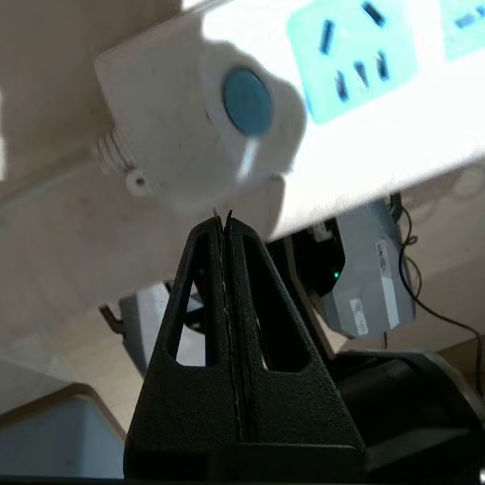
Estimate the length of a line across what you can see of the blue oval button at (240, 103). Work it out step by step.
True span ≈ 1.5 cm
Edges: (224, 108), (270, 96)
Apparent span = sqrt((270 - 224)^2 + (108 - 96)^2) = 48 px
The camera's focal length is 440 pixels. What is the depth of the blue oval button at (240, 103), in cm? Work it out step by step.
Distance = focal length * true span / apparent span = 440 * 1.5 / 48 = 13.8 cm
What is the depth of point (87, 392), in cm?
114.2
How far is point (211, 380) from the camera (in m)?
0.082
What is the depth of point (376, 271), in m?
0.804
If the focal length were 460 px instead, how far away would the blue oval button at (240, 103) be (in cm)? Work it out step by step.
Distance = focal length * true span / apparent span = 460 * 1.5 / 48 = 14.4 cm
